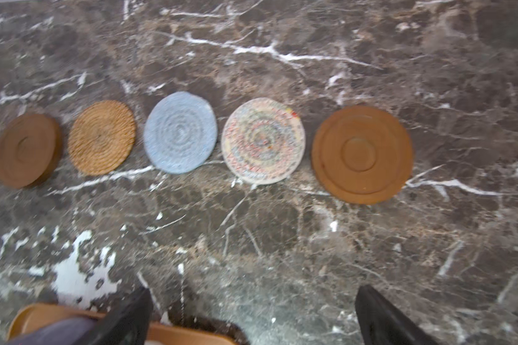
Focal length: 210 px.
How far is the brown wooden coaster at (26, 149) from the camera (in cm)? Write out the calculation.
Physical size ~ 11.2 cm
Opposite edges: (26, 186), (28, 112)
Size in the image = sqrt((28 - 26)**2 + (186 - 112)**2) = 74 px
Distance from the camera = focal length * physical size / size in the image = 210 * 11.2 / 74 = 31.8 cm
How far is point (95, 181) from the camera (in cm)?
30.0
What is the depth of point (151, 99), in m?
0.310
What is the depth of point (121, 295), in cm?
26.5
